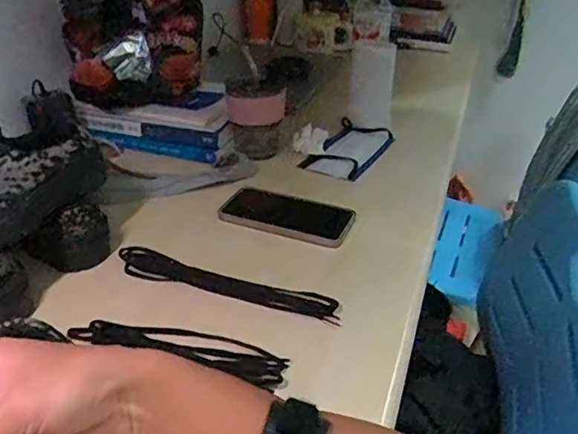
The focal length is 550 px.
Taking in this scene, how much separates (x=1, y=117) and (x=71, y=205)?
1.134ft

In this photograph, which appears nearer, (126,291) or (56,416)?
(56,416)

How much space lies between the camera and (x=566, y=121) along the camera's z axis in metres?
0.927

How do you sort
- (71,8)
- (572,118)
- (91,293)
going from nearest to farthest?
(91,293), (71,8), (572,118)

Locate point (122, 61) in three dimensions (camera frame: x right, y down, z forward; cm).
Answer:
(-23.0, -21.5, 75.5)

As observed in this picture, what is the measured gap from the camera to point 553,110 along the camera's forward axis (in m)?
1.630

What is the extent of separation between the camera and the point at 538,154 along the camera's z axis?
102.7 cm

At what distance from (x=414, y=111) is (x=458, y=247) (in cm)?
35.9

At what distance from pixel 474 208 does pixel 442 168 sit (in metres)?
0.191

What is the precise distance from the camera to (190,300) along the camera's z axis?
1.778 ft

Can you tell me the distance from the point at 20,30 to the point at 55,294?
424mm

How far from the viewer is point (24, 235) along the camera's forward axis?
0.492 metres

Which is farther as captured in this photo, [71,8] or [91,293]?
[71,8]

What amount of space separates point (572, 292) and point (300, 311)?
319mm

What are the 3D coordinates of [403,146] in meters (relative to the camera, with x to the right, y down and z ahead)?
(0.223, -0.138, 1.061)

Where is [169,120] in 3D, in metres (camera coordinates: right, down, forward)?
(-0.180, -0.145, 0.823)

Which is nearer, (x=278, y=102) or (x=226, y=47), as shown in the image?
(x=278, y=102)

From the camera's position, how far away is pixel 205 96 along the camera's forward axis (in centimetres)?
86.3

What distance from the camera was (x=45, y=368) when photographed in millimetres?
305

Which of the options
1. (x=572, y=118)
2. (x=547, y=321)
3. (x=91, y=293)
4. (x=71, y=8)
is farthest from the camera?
(x=572, y=118)

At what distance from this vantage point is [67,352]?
1.065ft

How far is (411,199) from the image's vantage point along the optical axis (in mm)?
1142

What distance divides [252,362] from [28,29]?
0.583 metres
